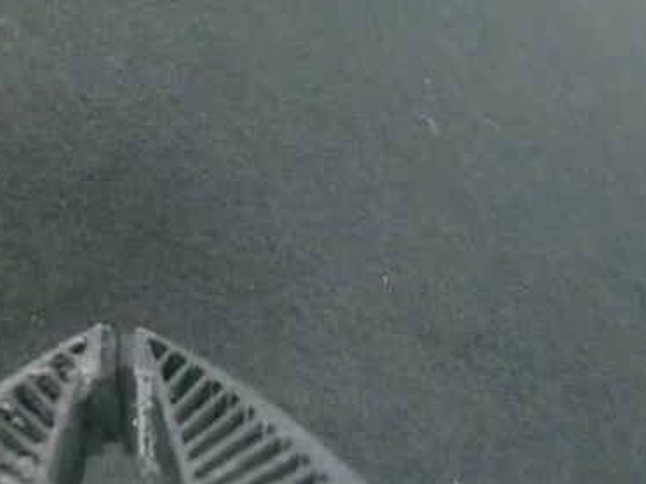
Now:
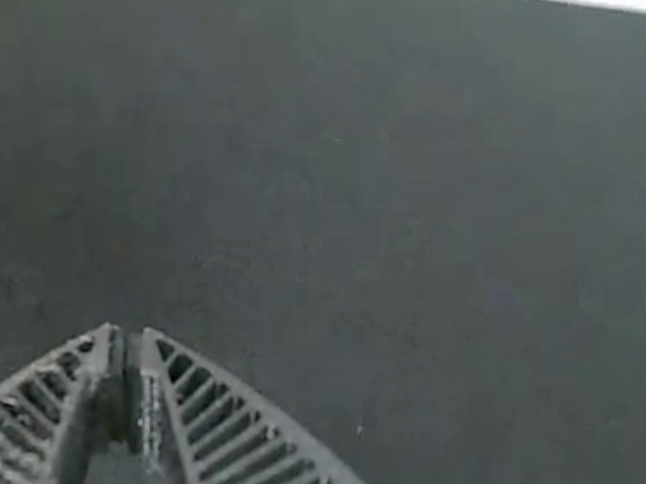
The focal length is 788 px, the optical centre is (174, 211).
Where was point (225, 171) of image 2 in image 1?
[299, 152]
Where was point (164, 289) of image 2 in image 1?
[220, 283]
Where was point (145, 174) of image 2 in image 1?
[206, 144]
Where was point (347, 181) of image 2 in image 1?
[439, 183]
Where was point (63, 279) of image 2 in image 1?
[100, 255]
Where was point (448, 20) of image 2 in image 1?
[556, 17]
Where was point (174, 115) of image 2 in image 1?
[245, 81]
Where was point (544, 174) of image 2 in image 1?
out of view
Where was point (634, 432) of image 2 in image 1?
out of view
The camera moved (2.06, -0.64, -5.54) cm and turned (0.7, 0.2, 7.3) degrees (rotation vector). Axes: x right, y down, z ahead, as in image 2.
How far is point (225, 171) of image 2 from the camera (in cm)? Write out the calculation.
In image 1: (299, 152)
Lens distortion: small
With the camera's turn undone = (299, 152) rotated by (-0.7, -0.2, -7.3) degrees = (288, 146)
Disparity in x = 288 - 225 = 63 px
Pixels from centre = 288 - 174 = 114 px
Depth = (focal length × move right - pixels from centre × move ahead) / disparity = (788 × 2.06 - 114 × (-5.54)) / 63 = (1623.28 - (-631.56)) / 63 = 2254.84 / 63 = 35.8 cm
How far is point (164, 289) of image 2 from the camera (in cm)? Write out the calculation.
In image 1: (220, 283)
Lens distortion: small
With the camera's turn undone = (220, 283) rotated by (-0.7, -0.2, -7.3) degrees = (227, 286)
Disparity in x = 227 - 164 = 63 px
Pixels from centre = 227 - 174 = 53 px
Depth = (focal length × move right - pixels from centre × move ahead) / disparity = (788 × 2.06 - 53 × (-5.54)) / 63 = (1623.28 - (-293.62)) / 63 = 1916.9 / 63 = 30.4 cm
